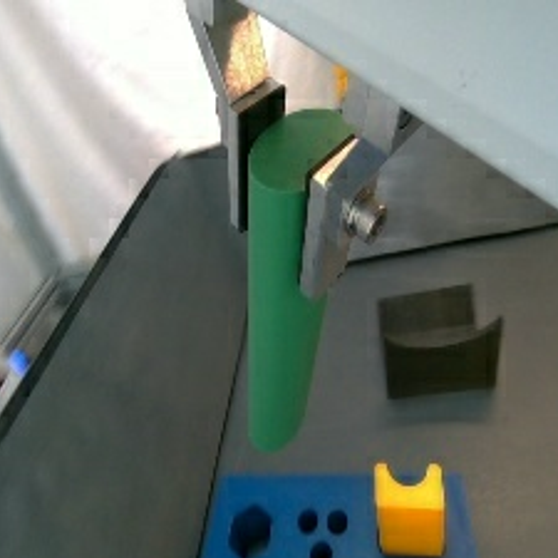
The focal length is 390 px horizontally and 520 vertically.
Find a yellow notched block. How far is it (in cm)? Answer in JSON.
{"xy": [410, 517], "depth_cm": 28.8}
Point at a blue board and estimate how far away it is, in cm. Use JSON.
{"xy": [281, 554], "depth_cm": 34.0}
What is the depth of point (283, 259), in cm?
13.3
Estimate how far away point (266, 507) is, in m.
0.372
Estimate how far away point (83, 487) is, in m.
0.373
